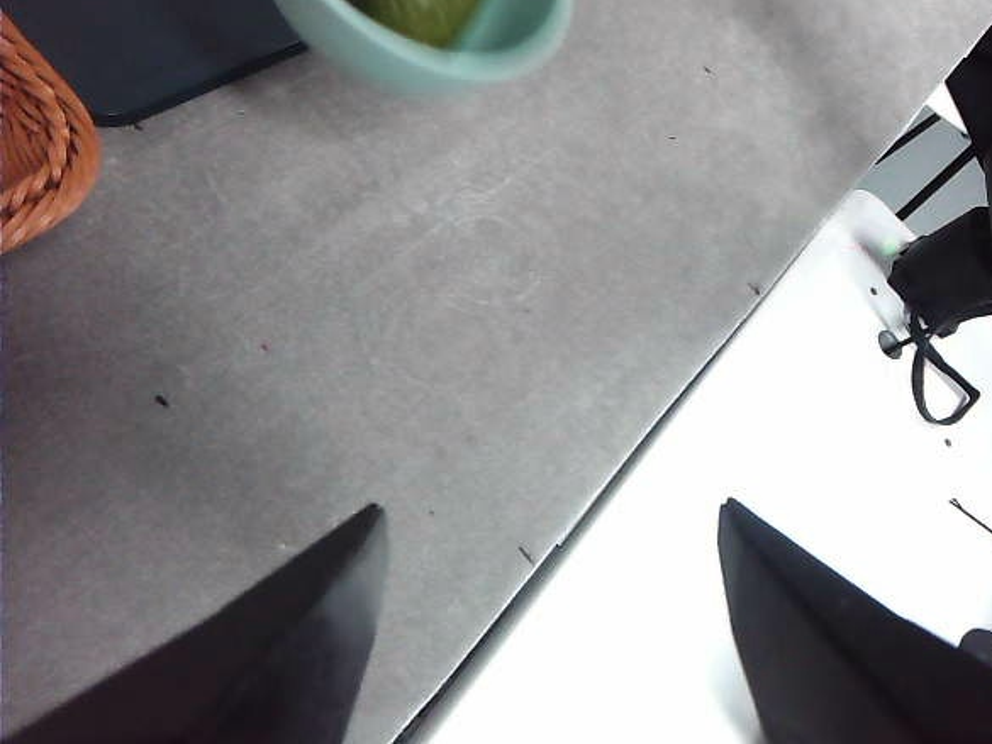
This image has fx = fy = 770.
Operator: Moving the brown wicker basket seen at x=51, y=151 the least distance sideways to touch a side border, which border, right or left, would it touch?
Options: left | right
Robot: left
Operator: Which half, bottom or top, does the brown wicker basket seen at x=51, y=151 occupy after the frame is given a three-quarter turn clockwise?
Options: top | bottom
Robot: bottom
